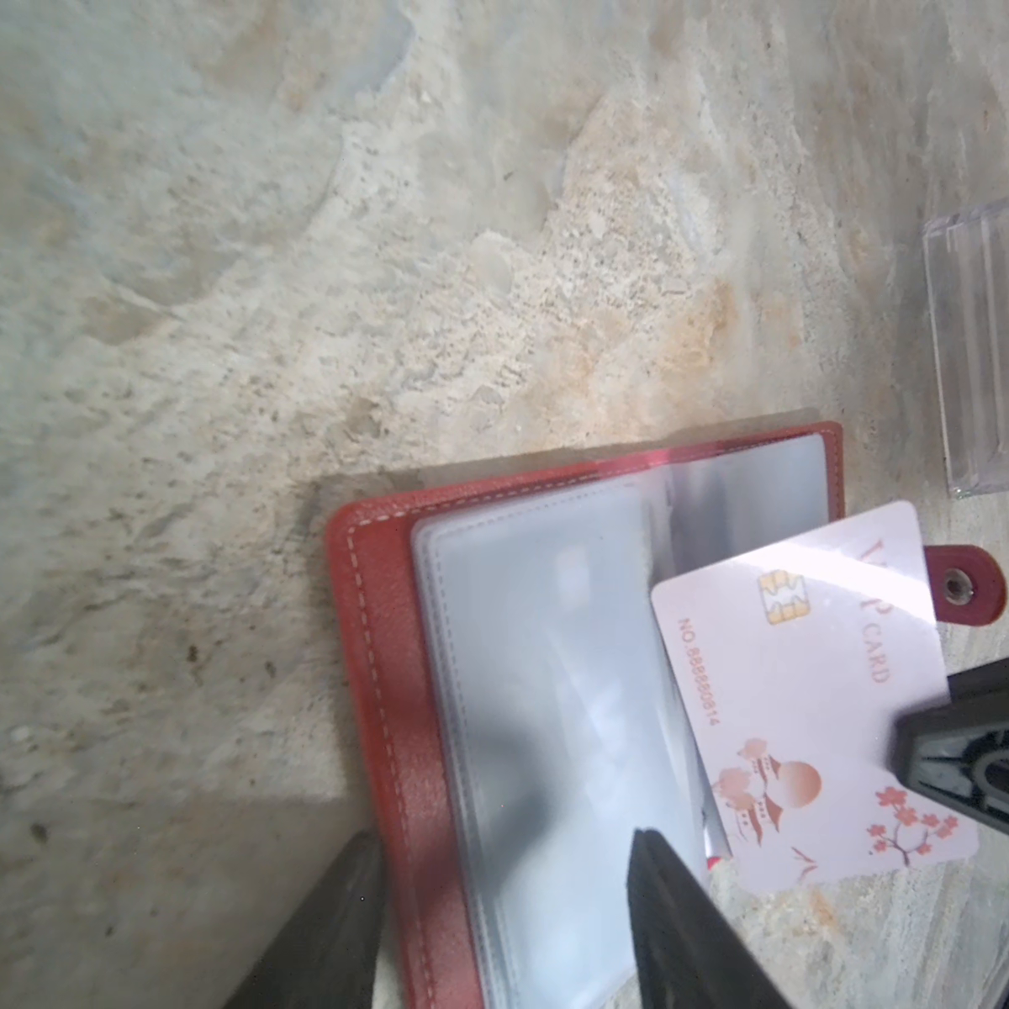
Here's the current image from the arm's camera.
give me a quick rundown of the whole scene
An open red card holder with clear plastic sleeves lies on a mottled stone-look surface. A pale pink VIP card with a chip and blossom artwork is over its right side, with a black gripper-like part touching the card. A clear plastic item sits at the right edge, and dark gripper fingers show at the bottom.

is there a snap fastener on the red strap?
Yes, a metal one.

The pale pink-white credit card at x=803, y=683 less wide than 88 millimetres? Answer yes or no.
yes

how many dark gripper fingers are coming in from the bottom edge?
Two

